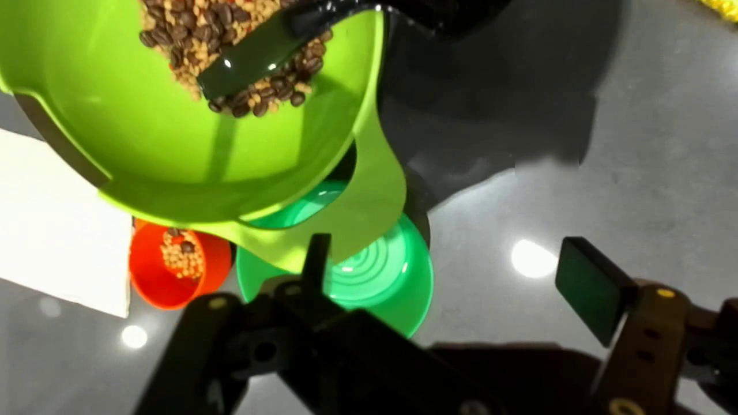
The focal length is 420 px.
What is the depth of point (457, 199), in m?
0.277
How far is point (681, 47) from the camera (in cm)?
22.9
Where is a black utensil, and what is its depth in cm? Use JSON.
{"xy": [247, 64], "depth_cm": 21.1}
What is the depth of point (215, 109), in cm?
26.6
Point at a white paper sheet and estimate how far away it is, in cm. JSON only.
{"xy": [63, 219], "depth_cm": 33.1}
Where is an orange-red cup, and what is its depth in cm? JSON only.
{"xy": [150, 282], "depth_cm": 30.3}
